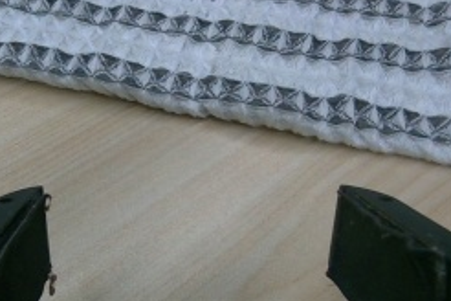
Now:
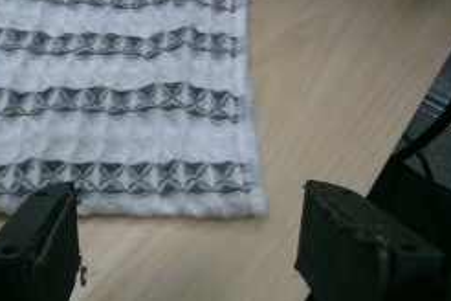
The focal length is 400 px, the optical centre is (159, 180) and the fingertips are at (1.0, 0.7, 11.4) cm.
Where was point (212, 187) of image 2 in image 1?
out of view
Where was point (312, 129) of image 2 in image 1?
out of view
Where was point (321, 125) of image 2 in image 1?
out of view
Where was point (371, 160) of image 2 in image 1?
out of view
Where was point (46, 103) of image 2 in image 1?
[345, 51]
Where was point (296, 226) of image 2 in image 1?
out of view
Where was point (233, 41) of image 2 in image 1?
out of view
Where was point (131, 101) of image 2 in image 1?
[423, 61]
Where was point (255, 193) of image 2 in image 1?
out of view
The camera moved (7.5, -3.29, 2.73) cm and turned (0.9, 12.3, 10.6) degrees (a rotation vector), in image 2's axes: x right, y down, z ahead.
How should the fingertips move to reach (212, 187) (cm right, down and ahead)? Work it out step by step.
In image 1: out of view, so can't triangulate
Depth by eye ≈ 14.3 cm
Right of the camera = (x − centre x) × depth ÷ focal length = (212 − 159) × 14.3 ÷ 400 = 1.9 cm
Down from the camera = (y − centre y) × depth ÷ focal length = (187 − 180) × 14.3 ÷ 400 = 0.3 cm
From the fingertips = (right, down, depth) − fingertips = (1.9, 0.3, 14.3) − (1.0, 0.7, 11.4) = (0.9, -0.4, 2.9) cm
Between the fingers? no
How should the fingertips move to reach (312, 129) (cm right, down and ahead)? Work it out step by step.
In image 1: out of view, so can't triangulate
Depth by eye ≈ 16.9 cm
Right of the camera = (x − centre x) × depth ÷ focal length = (312 − 159) × 16.9 ÷ 400 = 6.5 cm
Down from the camera = (y − centre y) × depth ÷ focal length = (129 − 180) × 16.9 ÷ 400 = -2.2 cm
From the fingertips = (right, down, depth) − fingertips = (6.5, -2.2, 16.9) − (1.0, 0.7, 11.4) = (5.5, -2.9, 5.5) cm
Between the fingers? no
